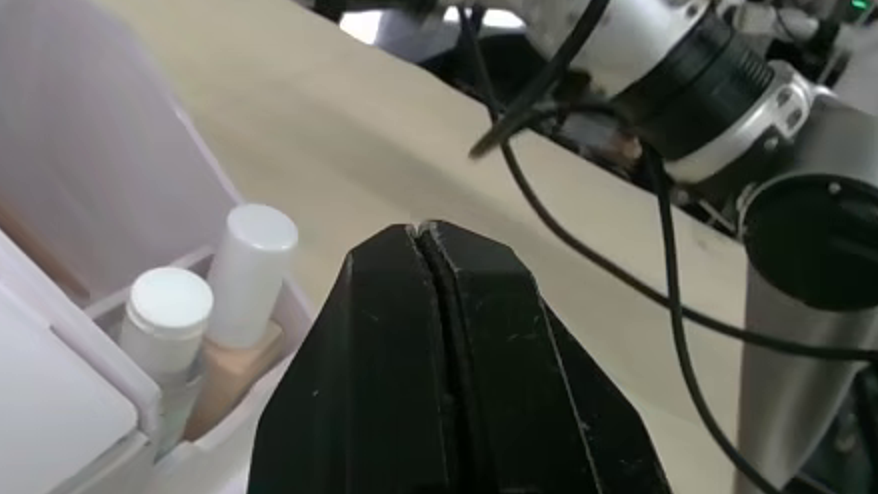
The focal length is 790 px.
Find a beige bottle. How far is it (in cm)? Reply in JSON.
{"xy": [255, 255], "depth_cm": 25.2}
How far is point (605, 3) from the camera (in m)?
0.304
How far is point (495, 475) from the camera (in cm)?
5.8
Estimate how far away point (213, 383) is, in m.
0.265
